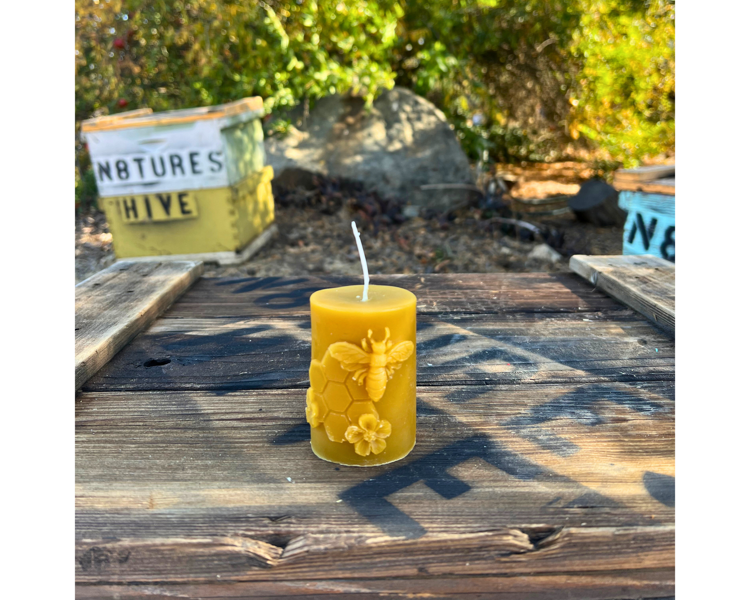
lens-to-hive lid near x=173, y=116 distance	2.69 meters
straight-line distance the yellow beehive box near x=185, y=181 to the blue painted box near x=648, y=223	1.38 meters
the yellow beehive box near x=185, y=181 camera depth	2.64 meters
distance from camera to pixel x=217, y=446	1.20 meters
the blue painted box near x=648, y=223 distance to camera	2.17 meters
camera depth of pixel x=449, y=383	1.31 meters
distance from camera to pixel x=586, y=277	1.62 meters
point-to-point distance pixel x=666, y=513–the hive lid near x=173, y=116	2.06 meters
